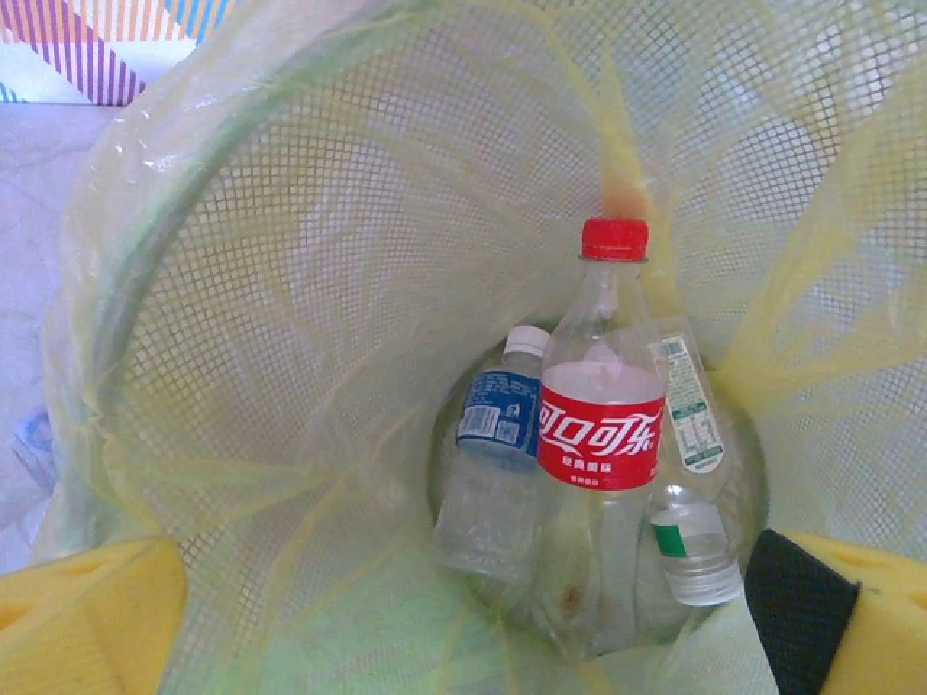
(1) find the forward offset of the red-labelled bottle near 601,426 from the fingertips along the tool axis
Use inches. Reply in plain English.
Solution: That'd be 6 in.
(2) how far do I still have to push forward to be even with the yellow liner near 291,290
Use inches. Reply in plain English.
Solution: Around 5 in forward.
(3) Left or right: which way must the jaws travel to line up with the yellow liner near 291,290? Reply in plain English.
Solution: Easy: left.
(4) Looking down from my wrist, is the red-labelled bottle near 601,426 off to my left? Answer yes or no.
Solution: no
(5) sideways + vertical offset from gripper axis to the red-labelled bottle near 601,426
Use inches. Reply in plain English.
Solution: Shift 3 in right and 3 in down.
